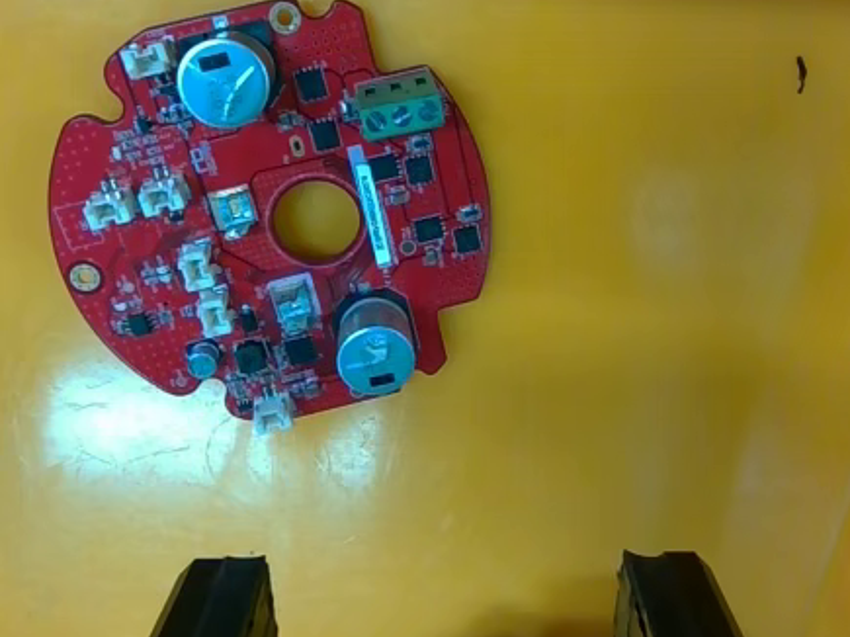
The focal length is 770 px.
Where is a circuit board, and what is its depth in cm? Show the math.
Location: (167, 233)
Opposite edges: (62, 277), (473, 145)
Size in pixels = √((473 − 62)² + (277 − 145)²) = 432 px
Physical size ≈ 9.6 cm
Distance from the camera = focal length × physical size / size in pixels = 770 × 9.6 / 432 = 17.1 cm
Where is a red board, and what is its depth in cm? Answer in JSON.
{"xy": [135, 268], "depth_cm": 16.9}
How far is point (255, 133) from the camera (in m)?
0.158
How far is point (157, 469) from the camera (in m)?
0.198
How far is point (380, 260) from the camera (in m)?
0.168
